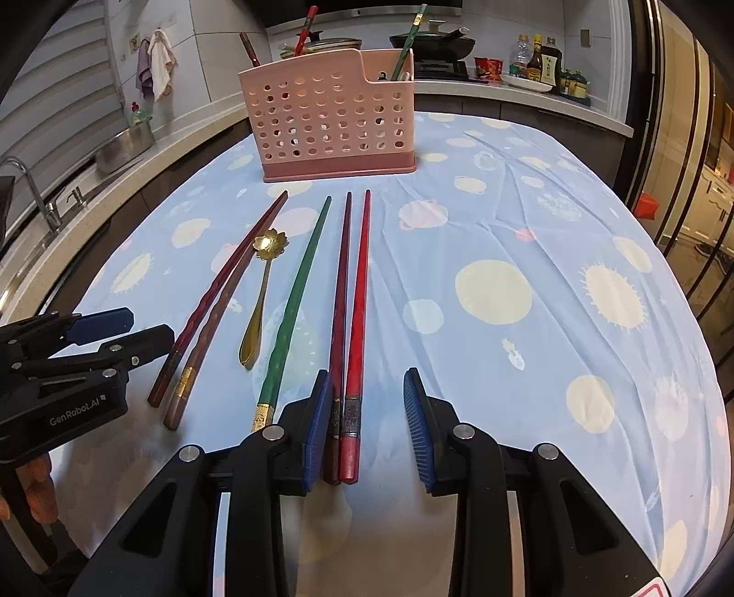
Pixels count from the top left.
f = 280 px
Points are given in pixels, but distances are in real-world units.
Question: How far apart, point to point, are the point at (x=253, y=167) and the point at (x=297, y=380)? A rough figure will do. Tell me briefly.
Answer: approx 14 in

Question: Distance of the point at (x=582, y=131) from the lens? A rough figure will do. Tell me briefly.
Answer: About 23 in.

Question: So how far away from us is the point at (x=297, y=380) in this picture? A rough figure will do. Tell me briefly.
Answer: Depth: 6 in.

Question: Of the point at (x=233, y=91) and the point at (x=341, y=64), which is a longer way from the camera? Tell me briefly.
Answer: The point at (x=233, y=91), by depth.

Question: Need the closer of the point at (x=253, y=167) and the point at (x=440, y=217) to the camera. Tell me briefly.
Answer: The point at (x=440, y=217) is closer.

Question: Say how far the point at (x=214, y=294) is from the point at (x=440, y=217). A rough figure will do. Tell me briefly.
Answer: roughly 7 in

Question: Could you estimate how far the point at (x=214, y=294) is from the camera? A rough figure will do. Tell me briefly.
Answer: Somewhere near 7 in.

